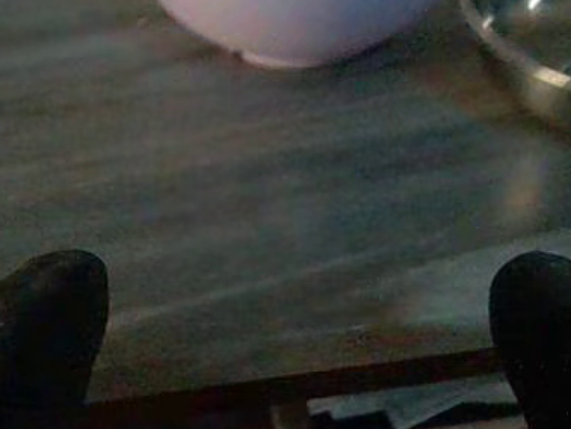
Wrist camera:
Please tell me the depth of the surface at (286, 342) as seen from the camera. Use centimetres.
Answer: 14.6 centimetres
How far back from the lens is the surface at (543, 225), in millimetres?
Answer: 168 millimetres
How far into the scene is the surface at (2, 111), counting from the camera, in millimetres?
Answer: 225 millimetres
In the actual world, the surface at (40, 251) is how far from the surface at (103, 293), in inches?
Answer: 3.2 inches
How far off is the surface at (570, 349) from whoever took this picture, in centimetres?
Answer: 7.6 centimetres
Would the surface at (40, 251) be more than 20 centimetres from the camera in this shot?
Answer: no
